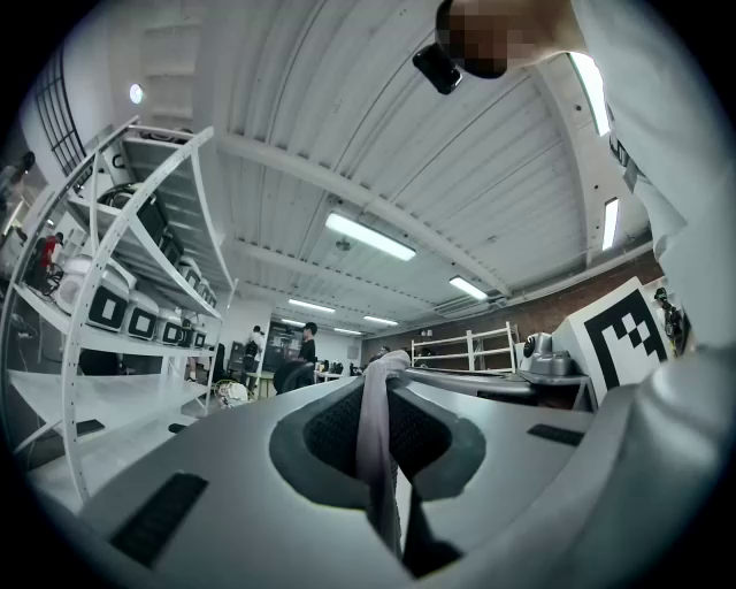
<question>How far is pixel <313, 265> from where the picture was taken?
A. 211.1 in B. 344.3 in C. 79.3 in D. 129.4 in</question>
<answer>D</answer>
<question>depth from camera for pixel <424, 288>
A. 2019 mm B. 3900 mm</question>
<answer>B</answer>
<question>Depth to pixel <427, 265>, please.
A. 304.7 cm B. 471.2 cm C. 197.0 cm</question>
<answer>A</answer>
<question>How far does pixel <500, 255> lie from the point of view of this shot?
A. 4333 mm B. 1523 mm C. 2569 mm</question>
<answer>C</answer>
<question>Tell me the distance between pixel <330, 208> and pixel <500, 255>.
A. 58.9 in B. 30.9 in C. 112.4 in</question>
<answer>C</answer>
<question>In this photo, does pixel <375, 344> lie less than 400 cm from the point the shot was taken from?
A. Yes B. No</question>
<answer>B</answer>
